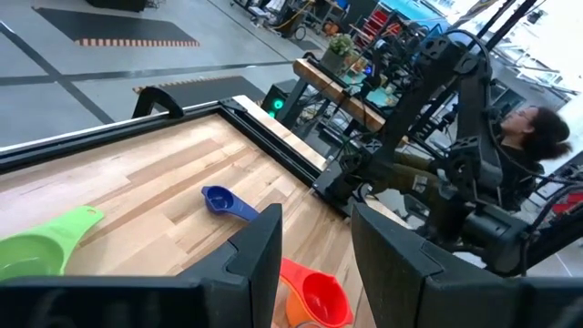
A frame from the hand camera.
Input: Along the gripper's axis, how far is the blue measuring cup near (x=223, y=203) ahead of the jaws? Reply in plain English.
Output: Depth-wise, along the approach, the blue measuring cup near (x=223, y=203) lies in front of the fingers by 363 millimeters.
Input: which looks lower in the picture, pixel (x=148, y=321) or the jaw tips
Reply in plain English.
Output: In the picture, pixel (x=148, y=321) appears lower than the jaw tips.
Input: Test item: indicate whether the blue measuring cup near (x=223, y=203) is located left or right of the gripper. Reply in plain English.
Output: To center on the blue measuring cup near (x=223, y=203), the arm must translate left.
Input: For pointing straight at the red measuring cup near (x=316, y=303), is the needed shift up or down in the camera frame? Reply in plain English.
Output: In the camera picture, the vertical way to aim at the red measuring cup near (x=316, y=303) is down.
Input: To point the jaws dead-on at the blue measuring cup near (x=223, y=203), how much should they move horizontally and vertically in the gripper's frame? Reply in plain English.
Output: Aligning the claw with the blue measuring cup near (x=223, y=203) in the gripper's frame takes 133 millimeters to the left and 180 millimeters down.
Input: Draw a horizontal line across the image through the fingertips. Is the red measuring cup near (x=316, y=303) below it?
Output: Yes.
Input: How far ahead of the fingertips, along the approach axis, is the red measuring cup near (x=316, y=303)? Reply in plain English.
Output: The along-axis distance from the fingertips to the red measuring cup near (x=316, y=303) works out to 244 millimeters.
